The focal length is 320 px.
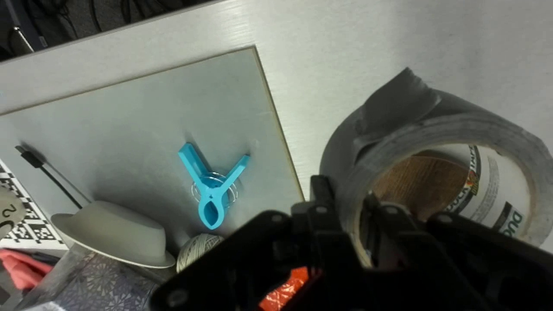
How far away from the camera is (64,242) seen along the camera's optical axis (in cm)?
55.4

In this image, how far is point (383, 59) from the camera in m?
0.296

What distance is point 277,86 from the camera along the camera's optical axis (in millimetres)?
330

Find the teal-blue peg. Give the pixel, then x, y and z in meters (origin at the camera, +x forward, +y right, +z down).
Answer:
[211,190], at (0.387, -0.080, 0.042)

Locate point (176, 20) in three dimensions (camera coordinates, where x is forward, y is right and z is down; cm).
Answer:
(31.0, -9.9, -13.2)

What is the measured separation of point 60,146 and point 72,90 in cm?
9.6

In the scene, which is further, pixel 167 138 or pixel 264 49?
pixel 167 138

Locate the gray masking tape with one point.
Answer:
[436, 125]

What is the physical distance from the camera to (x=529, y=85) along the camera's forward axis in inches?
11.27

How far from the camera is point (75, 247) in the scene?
511mm

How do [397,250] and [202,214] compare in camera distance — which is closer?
[397,250]

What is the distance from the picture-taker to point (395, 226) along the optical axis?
0.373 ft

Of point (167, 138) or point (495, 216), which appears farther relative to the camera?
point (167, 138)

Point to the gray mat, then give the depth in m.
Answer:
[130,108], 0.373 m

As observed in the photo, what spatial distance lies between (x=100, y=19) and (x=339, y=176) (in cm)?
132.5

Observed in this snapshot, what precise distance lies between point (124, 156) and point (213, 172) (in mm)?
123

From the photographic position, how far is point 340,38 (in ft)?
0.959

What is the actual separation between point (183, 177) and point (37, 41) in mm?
1062

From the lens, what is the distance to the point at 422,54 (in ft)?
0.945

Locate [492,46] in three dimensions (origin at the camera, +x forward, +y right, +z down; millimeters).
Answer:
(274, 185, -95)
